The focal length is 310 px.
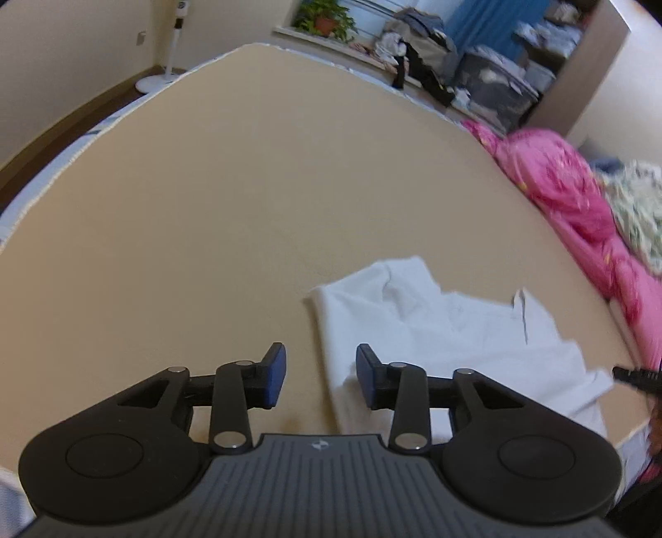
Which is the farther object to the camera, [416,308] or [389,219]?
[389,219]

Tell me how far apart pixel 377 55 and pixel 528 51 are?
1.565 metres

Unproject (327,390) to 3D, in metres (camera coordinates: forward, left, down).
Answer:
(0.248, -0.003, 0.095)

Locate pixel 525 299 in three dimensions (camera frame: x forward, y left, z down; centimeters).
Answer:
(44.1, -34.1, 3.8)

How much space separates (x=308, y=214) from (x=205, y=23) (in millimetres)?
1995

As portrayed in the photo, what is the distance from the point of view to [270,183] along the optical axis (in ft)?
1.345

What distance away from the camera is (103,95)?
123.3 centimetres

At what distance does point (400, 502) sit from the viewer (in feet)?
0.143

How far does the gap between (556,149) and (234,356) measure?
5.281 ft

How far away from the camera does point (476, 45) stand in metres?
1.843

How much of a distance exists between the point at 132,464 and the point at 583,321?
905 mm

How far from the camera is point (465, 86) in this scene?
6.188 ft

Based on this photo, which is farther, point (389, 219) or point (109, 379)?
point (389, 219)

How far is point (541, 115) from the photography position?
1.697 metres

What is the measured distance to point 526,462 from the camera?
46mm

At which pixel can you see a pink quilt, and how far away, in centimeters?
[579, 206], 91.1 centimeters

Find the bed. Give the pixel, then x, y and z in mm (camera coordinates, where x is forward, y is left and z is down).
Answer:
[207,206], at (334, 135, -82)

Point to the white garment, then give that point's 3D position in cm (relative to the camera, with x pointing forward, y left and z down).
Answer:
(435, 343), at (31.6, -12.1, 7.2)

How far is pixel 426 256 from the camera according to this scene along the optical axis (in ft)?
1.454

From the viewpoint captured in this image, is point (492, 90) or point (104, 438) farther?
point (492, 90)
